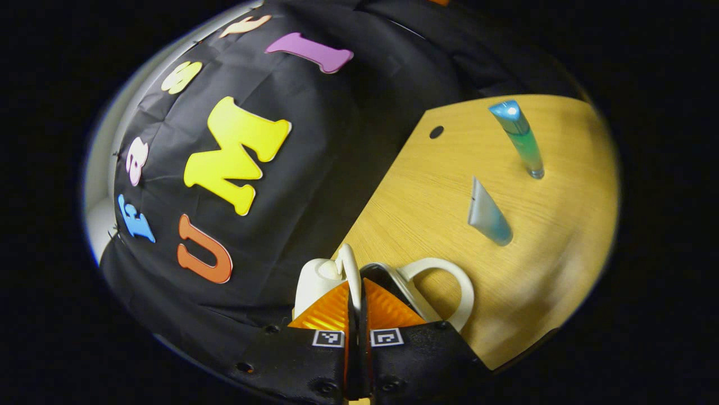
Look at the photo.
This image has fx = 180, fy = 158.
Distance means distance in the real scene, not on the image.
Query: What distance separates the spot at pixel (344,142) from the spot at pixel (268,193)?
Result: 11.0in
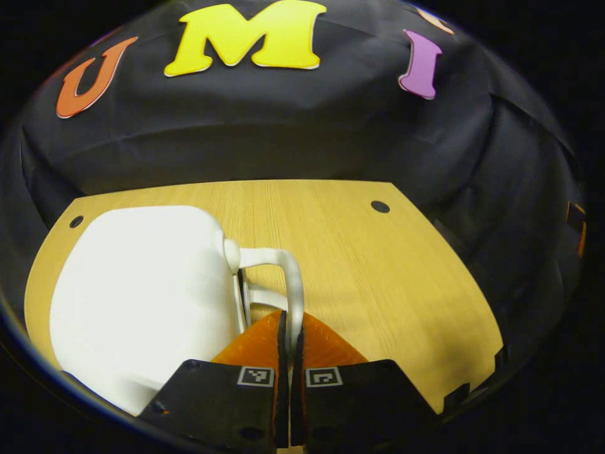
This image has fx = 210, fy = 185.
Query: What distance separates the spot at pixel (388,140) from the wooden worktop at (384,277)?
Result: 16.8in
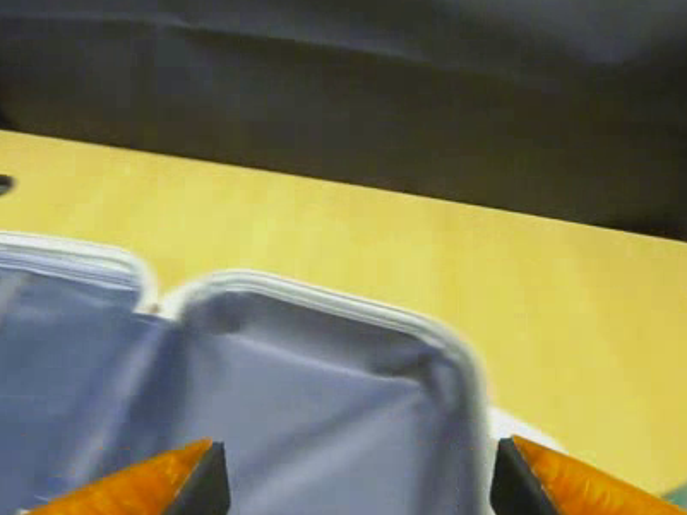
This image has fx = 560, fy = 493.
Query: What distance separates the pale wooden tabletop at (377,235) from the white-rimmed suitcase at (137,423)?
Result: 13.1in
